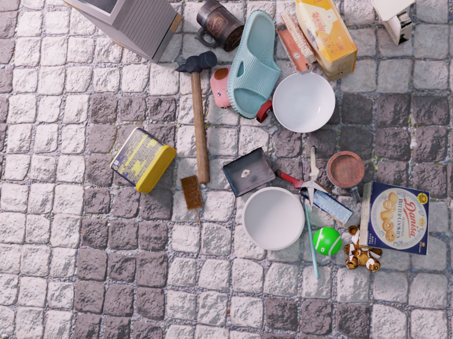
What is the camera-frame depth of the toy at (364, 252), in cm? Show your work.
Opposite edges: (354, 225), (354, 269)
True size across the line of sight ~ 10.0 cm
Size in pixels = 269 - 225 = 44 px
Focal length ~ 430 px
Distance from the camera = focal length * true size / size in pixels = 430 * 10.0 / 44 = 97.7 cm
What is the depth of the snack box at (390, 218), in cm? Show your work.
Opposite edges: (394, 185), (394, 249)
True size across the line of sight ~ 14.3 cm
Size in pixels = 249 - 185 = 64 px
Distance from the camera = focal length * true size / size in pixels = 430 * 14.3 / 64 = 96.1 cm
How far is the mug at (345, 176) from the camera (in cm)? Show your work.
Opposite edges: (355, 153), (355, 202)
True size across the line of sight ~ 11.0 cm
Size in pixels = 202 - 153 = 49 px
Distance from the camera = focal length * true size / size in pixels = 430 * 11.0 / 49 = 96.5 cm
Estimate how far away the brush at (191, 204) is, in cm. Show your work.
Opposite edges: (188, 176), (200, 227)
True size across the line of sight ~ 13.2 cm
Size in pixels = sqrt((200 - 188)**2 + (227 - 176)**2) = 52 px
Distance from the camera = focal length * true size / size in pixels = 430 * 13.2 / 52 = 109.2 cm
